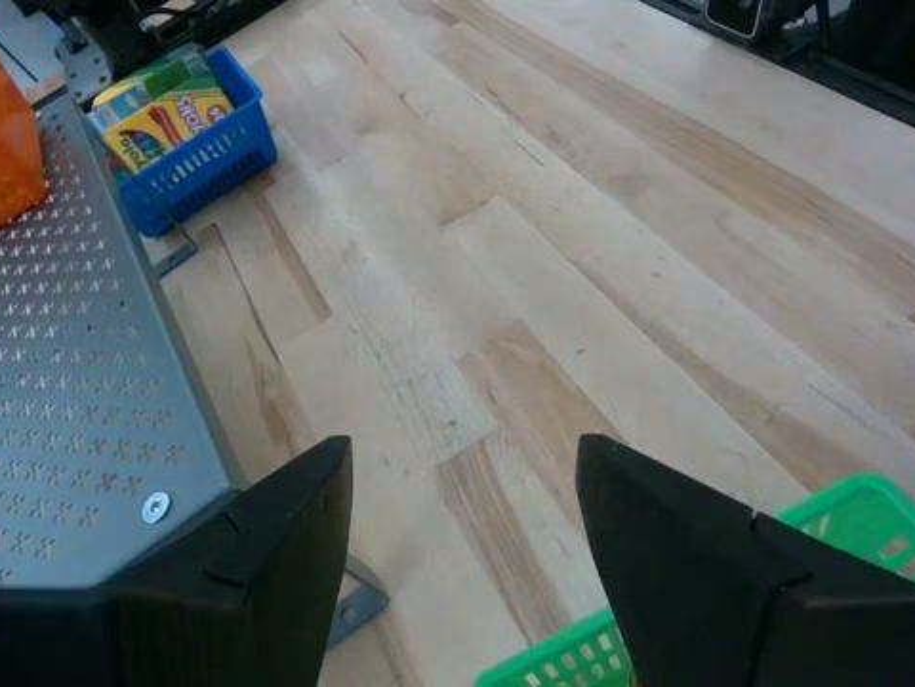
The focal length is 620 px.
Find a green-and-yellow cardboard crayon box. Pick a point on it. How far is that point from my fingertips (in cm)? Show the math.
Where the fingertips would meet: at (468, 458), depth ~ 11.0 cm
Green-and-yellow cardboard crayon box: at (191, 105), depth ~ 47.4 cm
Ahead = object depth - fingertip depth = 47.4 - 11.0 = 36.4 cm
Right of the fingertips ~ -18.0 cm
Down from the fingertips ~ -20.7 cm
Distance = sqrt(ahead**2 + right**2 + down**2) = sqrt(36.4**2 + (-18.0)**2 + (-20.7)**2) = 45.6 cm
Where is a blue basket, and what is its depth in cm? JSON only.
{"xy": [229, 151], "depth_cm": 46.9}
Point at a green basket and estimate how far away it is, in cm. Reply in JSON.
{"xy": [860, 516], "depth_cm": 20.2}
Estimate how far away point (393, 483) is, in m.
0.311
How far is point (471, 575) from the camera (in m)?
0.275
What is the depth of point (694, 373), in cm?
29.2
